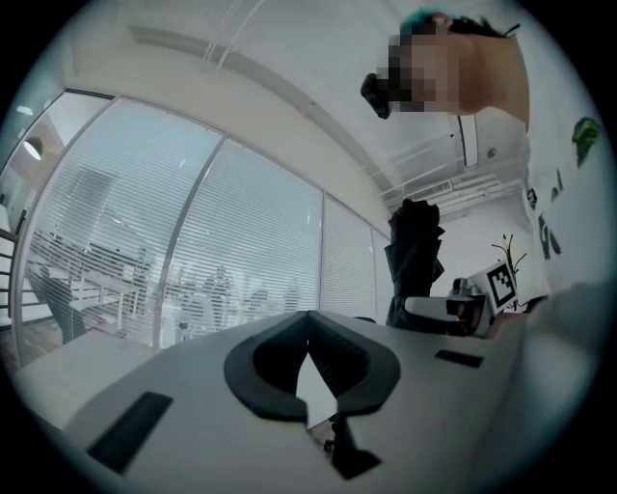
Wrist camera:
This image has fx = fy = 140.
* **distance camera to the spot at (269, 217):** 1.06 meters
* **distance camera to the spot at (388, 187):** 2.86 meters
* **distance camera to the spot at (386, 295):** 2.09 meters
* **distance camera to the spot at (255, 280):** 0.90 meters
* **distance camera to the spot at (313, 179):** 1.50 meters
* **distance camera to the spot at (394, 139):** 1.89 meters
